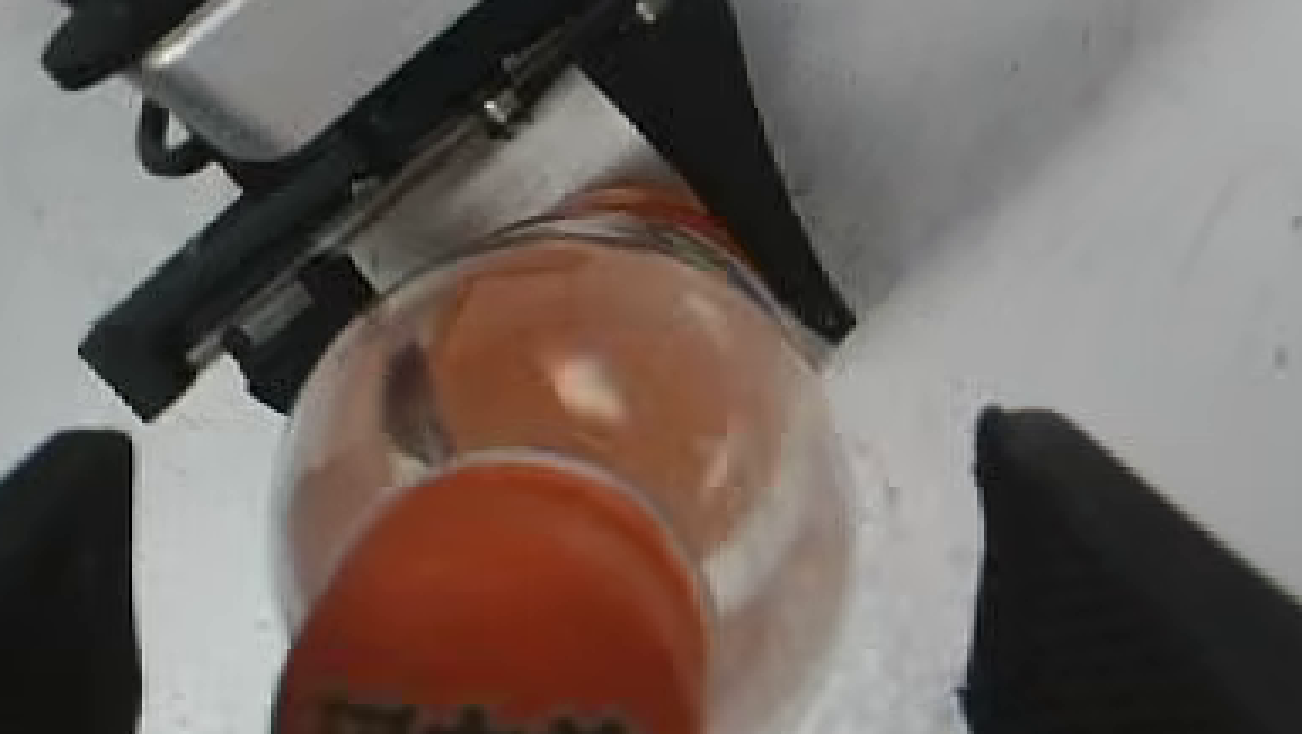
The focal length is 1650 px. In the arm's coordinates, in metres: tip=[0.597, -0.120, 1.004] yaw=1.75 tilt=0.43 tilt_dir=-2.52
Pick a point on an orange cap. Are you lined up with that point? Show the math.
Orange cap: pixel (488, 722)
Where the gripper would land: (556, 556)
Gap right in the picture ≈ -0.001 m
Gap up in the picture ≈ -0.005 m
Picture right, in the arm's axes = (cos(yaw), sin(yaw)) = (cos(1.75), sin(1.75)) = (-0.178, 0.984)
Picture up, in the arm's axes = (-sin(yaw), cos(yaw)) = (-0.984, -0.178)
Move = gap right × picture right + gap up × picture up = -0.001 × (-0.178, 0.984) + (-0.005) × (-0.984, -0.178) = (0.005, 0.000) m
Goal = tip + move = (0.597, -0.120) + (0.005, 0.000) = (0.602, -0.120) m
Distance to move = √(0.005² + 0.000²) = 0.005 m
Lined up (within 0.02 m)? 0.005 < 0.02, so yes
